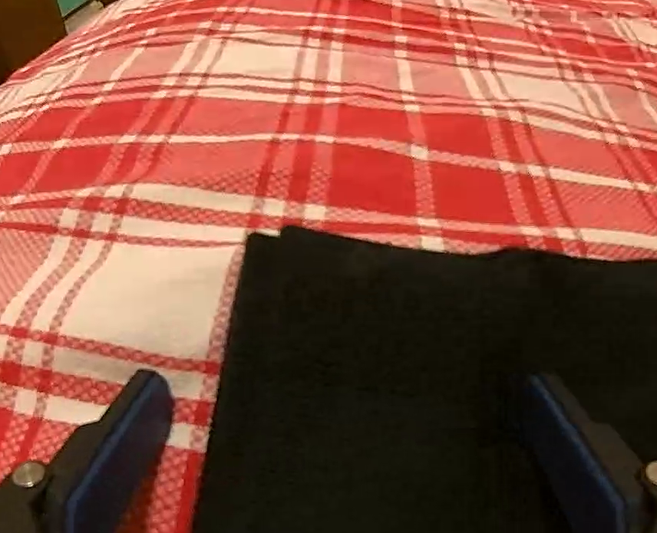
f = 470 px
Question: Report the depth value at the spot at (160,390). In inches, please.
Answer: That's 4.0 in.

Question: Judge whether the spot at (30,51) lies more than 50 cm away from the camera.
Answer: yes

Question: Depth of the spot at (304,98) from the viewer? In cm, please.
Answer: Looks like 20.7 cm.

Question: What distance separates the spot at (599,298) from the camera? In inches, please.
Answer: Depth: 4.6 in.

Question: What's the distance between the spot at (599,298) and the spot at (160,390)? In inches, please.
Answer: I'd say 4.6 in.

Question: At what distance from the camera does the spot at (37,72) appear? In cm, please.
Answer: I'd estimate 27.4 cm.

